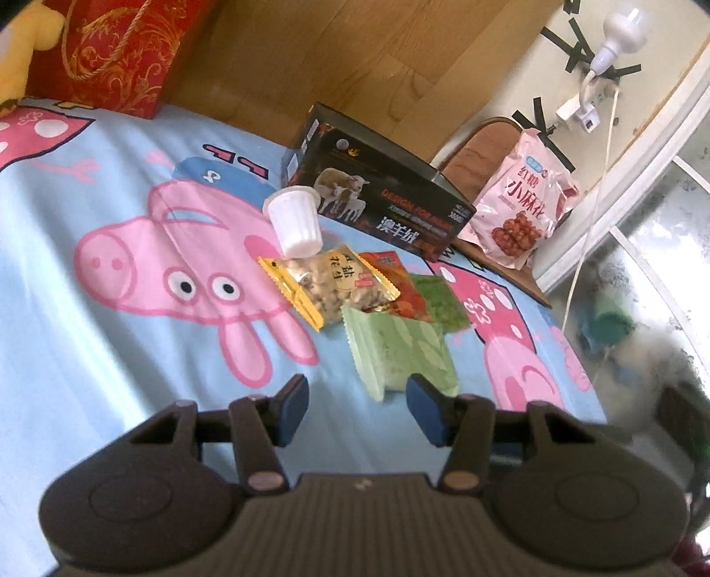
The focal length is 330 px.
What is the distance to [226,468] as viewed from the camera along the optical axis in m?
0.12

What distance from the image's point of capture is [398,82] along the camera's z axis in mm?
393

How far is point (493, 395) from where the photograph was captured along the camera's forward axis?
27.5 cm

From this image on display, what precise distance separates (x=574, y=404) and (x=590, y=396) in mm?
109

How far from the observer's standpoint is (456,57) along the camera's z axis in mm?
363

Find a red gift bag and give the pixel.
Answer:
(111, 53)

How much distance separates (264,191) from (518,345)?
0.34 m

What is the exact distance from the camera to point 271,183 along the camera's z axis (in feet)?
1.00

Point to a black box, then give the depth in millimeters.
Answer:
(382, 200), 315 millimeters

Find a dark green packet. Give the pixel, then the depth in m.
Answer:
(439, 298), 0.311 m

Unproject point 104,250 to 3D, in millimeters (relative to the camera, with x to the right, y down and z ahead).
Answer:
(-147, -30, 144)

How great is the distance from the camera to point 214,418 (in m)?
0.09

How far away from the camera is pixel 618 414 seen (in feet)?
1.81

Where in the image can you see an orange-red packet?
(402, 285)

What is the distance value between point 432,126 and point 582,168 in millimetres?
402

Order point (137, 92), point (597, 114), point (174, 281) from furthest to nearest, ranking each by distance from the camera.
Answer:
1. point (597, 114)
2. point (137, 92)
3. point (174, 281)

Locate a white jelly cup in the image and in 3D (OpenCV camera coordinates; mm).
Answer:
(295, 222), at (-47, -58, 225)

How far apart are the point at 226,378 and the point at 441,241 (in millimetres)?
291

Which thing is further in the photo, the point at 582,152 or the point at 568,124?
the point at 582,152

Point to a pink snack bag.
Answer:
[519, 209]

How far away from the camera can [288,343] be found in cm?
18.6

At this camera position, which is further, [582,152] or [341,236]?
[582,152]

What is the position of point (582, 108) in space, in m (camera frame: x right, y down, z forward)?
(0.375, -0.333, 0.395)
